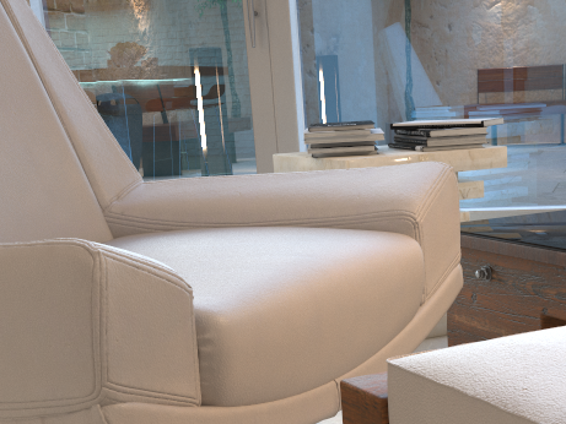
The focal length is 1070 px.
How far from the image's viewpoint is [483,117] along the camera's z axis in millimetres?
3948

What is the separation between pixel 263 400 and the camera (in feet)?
4.89

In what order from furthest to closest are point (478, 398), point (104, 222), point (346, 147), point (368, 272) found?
point (346, 147) > point (104, 222) > point (368, 272) > point (478, 398)

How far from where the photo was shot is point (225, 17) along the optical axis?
4.19 m

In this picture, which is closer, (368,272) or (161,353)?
(161,353)

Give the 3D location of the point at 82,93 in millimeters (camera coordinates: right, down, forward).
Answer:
(-386, -220, 2227)

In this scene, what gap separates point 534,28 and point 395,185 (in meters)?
2.09

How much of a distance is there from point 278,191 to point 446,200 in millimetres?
328

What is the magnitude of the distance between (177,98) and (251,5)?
49 cm

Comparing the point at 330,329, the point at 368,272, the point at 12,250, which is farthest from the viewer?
the point at 368,272

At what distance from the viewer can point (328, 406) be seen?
1.63 metres

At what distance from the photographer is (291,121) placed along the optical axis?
4096mm

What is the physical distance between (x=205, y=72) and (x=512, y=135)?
1174mm

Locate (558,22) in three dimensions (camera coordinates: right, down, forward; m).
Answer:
(0.95, -0.64, 3.84)

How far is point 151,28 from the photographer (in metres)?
4.29

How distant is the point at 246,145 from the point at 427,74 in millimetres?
740

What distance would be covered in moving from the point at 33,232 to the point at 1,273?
0.74 meters

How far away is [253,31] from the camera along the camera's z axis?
4.04 meters

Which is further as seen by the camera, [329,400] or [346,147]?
[346,147]

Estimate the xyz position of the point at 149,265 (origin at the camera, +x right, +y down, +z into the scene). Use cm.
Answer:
(-16, 7, 131)

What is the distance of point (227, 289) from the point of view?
1.48 m

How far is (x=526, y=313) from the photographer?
7.64 ft

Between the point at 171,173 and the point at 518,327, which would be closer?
the point at 518,327
